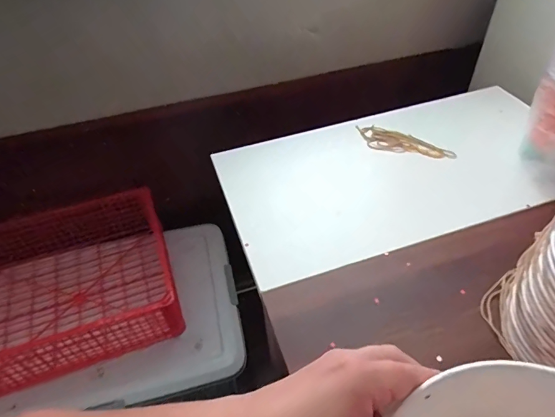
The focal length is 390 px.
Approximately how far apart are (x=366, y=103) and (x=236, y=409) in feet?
3.230

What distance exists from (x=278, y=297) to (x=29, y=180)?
0.656 meters

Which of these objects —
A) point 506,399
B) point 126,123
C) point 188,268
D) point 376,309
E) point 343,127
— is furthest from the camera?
point 188,268

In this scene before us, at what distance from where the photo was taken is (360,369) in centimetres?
21.9

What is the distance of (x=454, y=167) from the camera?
0.607 metres

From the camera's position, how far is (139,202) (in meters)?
0.995

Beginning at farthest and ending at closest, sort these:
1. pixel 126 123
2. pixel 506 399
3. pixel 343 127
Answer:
pixel 126 123, pixel 343 127, pixel 506 399

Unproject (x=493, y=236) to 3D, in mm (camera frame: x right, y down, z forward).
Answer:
(272, 35, 490)

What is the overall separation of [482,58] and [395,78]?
8.94 inches

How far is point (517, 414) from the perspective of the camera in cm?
29.0

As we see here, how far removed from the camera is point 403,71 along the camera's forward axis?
1.046 meters

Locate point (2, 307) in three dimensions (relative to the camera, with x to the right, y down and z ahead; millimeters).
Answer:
(-620, 223, 880)

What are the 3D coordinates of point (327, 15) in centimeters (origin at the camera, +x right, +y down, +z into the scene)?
(12.5, -47.8, 96.8)

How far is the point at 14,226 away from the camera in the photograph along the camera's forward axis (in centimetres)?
88.0

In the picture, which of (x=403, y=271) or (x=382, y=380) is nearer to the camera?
(x=382, y=380)

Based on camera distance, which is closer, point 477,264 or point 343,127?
point 477,264

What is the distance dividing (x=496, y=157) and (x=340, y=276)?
1.202 feet

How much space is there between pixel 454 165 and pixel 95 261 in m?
0.846

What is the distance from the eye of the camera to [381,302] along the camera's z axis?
1.436 ft

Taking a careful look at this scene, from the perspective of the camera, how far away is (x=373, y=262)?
48.1cm

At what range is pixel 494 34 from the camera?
33.28 inches

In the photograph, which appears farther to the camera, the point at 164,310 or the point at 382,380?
the point at 164,310

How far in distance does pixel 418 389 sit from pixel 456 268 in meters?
0.272
